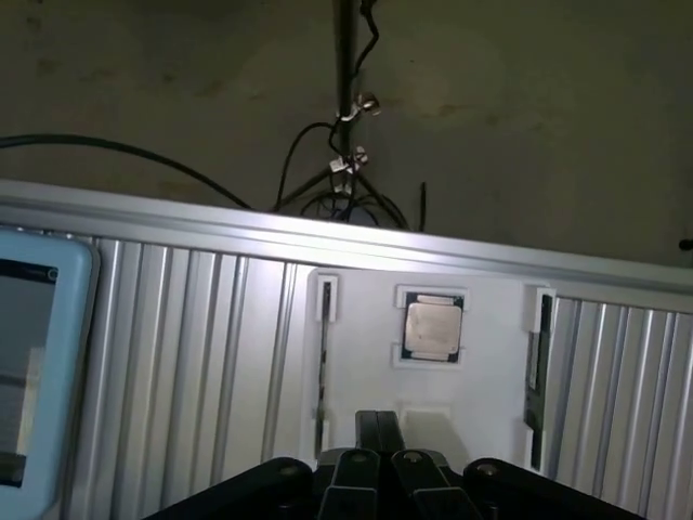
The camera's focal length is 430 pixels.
[INFO] the surface at column 149, row 105 ↔ the surface at column 578, row 137 distance: 48.0 inches.
[INFO] depth to the surface at column 247, row 132: 46.8 inches.
[INFO] farther object (the surface at column 432, row 457 | the surface at column 410, row 189): The surface at column 410, row 189.
[INFO] the surface at column 56, row 310 distance from viewpoint: 11.9 inches.
[INFO] the surface at column 578, row 137 z distance from camera: 47.6 inches.
